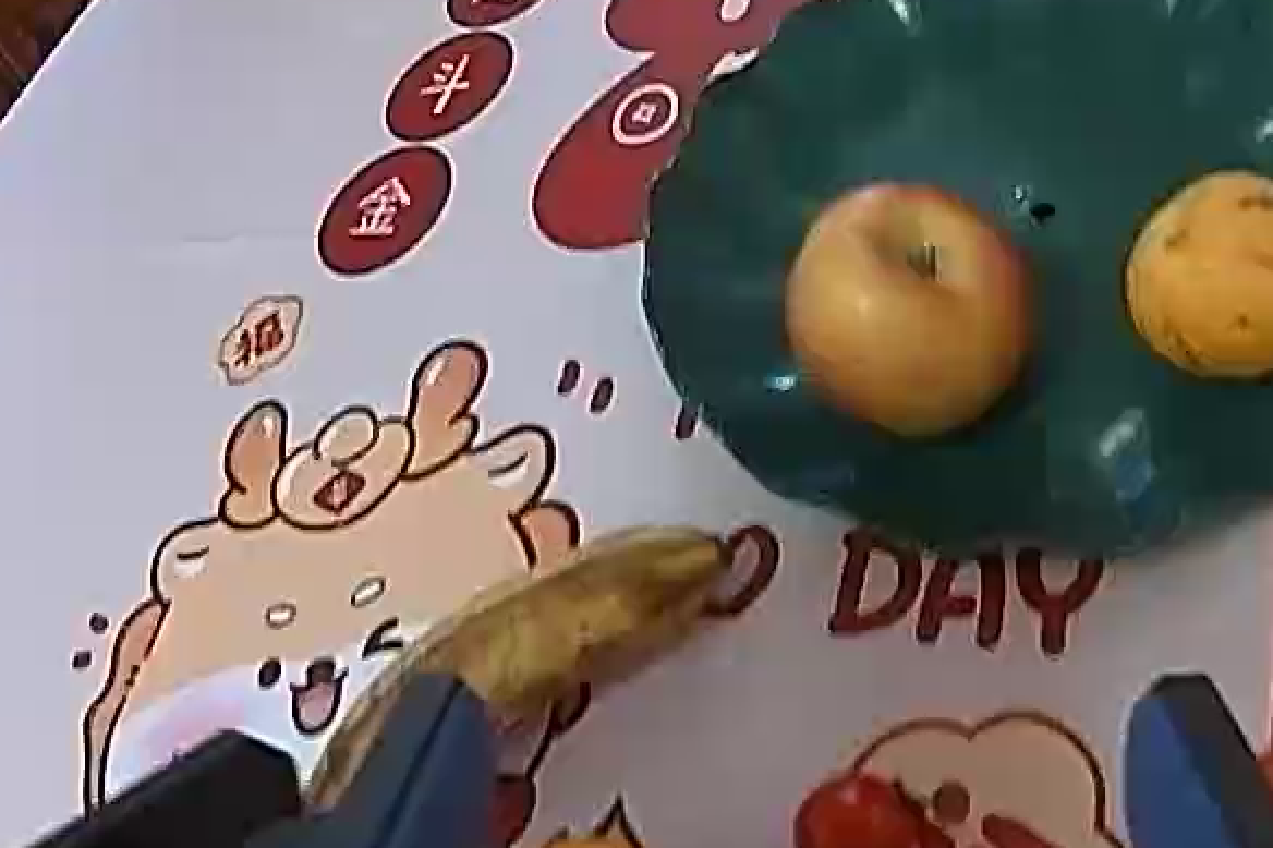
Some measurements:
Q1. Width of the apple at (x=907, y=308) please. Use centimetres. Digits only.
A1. 6.5

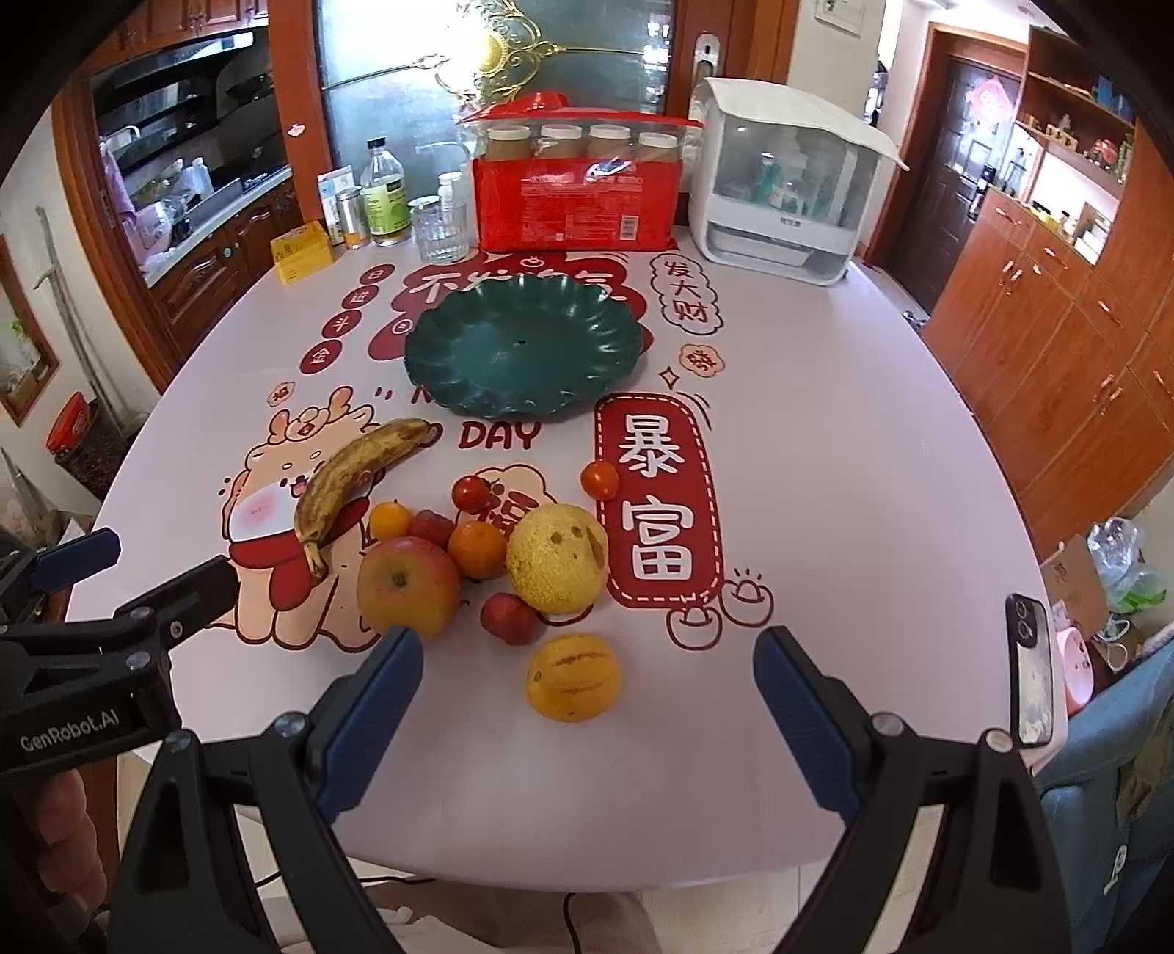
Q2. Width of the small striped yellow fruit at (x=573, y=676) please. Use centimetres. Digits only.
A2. 5.2

